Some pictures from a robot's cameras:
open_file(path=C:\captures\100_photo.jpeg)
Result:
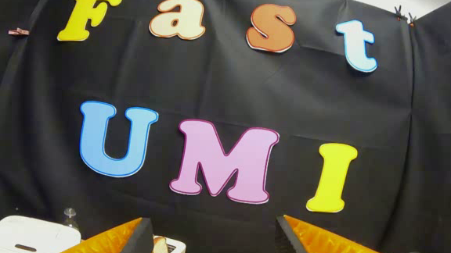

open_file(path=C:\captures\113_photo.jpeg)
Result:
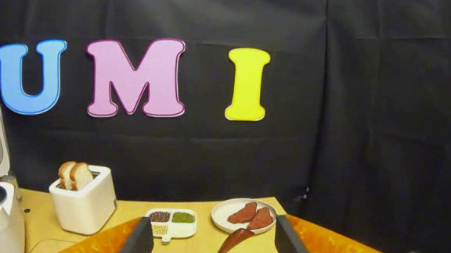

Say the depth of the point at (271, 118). The point at (271, 118) sits about 37.9 inches away.
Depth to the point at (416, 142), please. 23.6 inches from the camera.
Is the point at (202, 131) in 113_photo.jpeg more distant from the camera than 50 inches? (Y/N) N.
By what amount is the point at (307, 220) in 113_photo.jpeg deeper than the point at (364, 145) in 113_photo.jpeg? 10.1 inches behind.
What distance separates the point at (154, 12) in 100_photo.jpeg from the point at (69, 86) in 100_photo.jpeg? Looks like 20.8 inches.
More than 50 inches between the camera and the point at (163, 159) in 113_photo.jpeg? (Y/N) N.
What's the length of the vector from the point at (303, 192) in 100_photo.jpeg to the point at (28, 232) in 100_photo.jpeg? Just about 34.6 inches.
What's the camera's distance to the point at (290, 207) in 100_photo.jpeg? Around 33.4 inches.
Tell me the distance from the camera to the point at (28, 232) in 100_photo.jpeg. 16.8 inches or so.
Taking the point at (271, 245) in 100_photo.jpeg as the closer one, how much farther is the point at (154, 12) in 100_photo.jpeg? 5.8 inches more distance.
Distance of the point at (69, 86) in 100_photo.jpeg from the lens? I'd say 35.8 inches.
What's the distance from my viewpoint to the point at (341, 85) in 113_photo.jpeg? About 35.9 inches.
